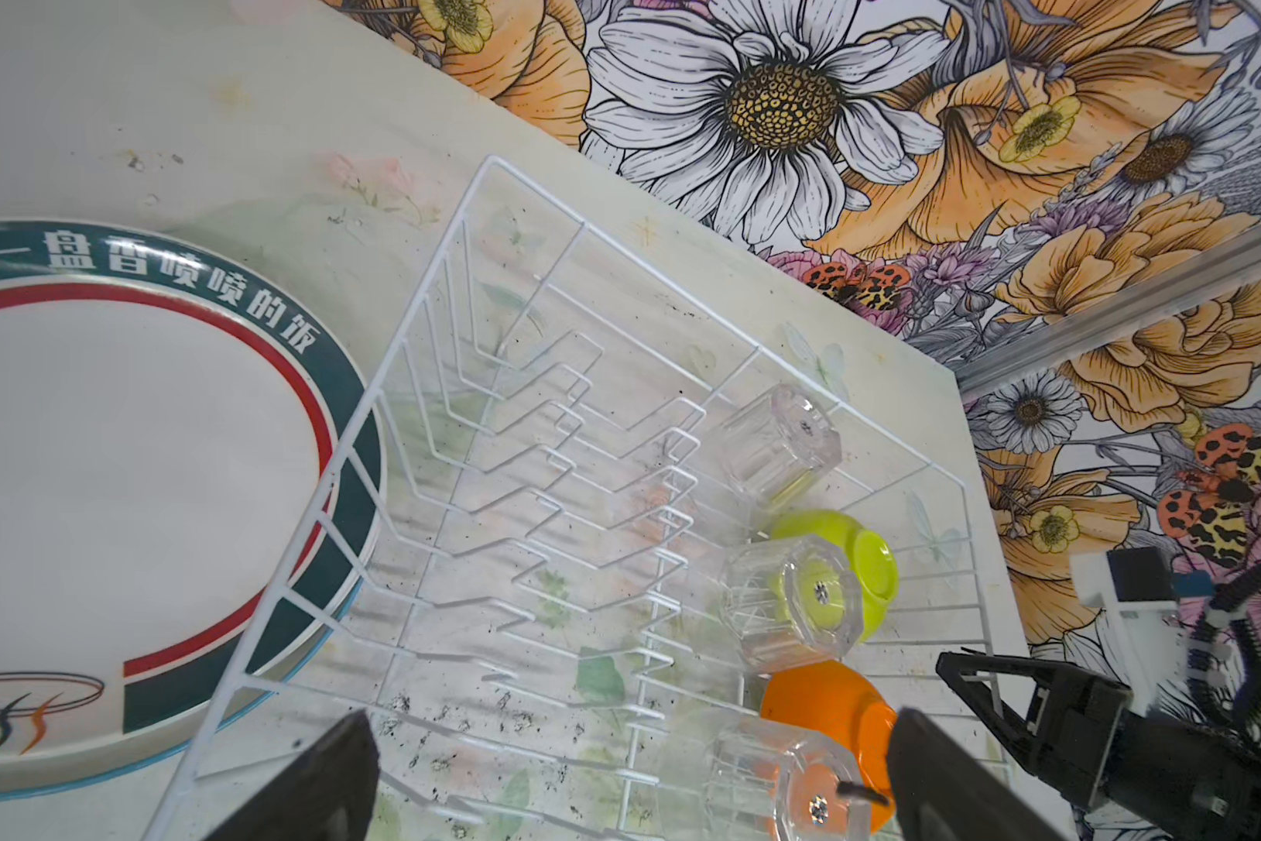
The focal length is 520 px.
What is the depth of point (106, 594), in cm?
21.1
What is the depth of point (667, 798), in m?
0.322
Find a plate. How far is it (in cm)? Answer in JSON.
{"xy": [135, 395], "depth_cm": 23.7}
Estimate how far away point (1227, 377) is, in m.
0.615
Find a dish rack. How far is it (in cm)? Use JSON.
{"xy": [517, 647], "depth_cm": 31.7}
